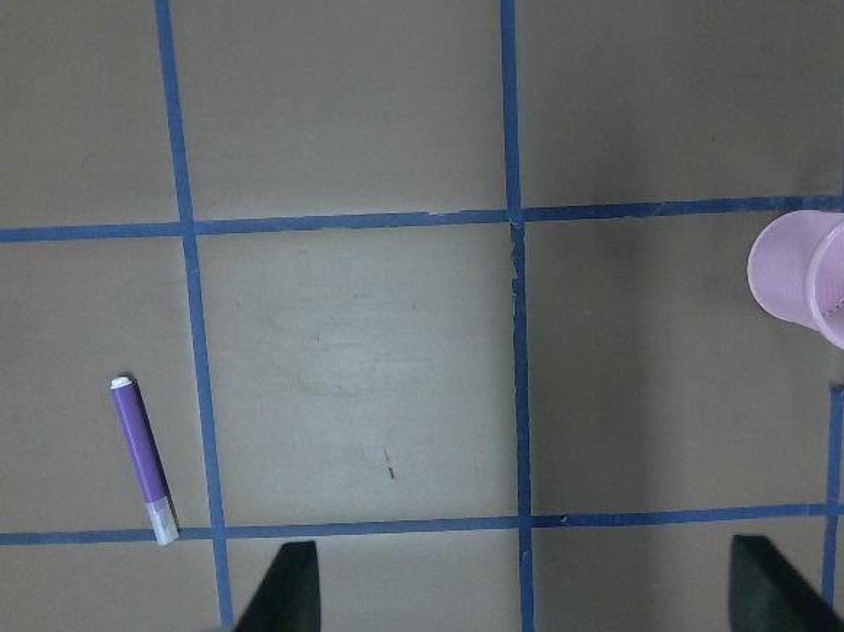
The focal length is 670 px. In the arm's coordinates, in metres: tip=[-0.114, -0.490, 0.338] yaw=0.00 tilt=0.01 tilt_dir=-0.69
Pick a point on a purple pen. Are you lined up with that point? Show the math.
Purple pen: at (123, 392)
Spot straight below the gripper: (486, 334)
Error right in the picture: about -0.271 m
Error up in the picture: about -0.036 m
Picture right, in the arm's axes = (cos(yaw), sin(yaw)) = (cos(0.00), sin(0.00)) = (1.000, 0.000)
Picture up, in the arm's axes = (-sin(yaw), cos(yaw)) = (0.000, 1.000)
Move = error right * picture right + error up * picture up = -0.271 * (1.000, 0.000) + (-0.036) * (0.000, 1.000) = (-0.271, -0.036) m
Goal = tip + move = (-0.114, -0.490) + (-0.271, -0.036) = (-0.385, -0.526) m
Distance to move = sqrt((-0.271)^2 + (-0.036)^2) = 0.273 m
Lined up (within 0.02 m)? 0.273 >= 0.02, so no
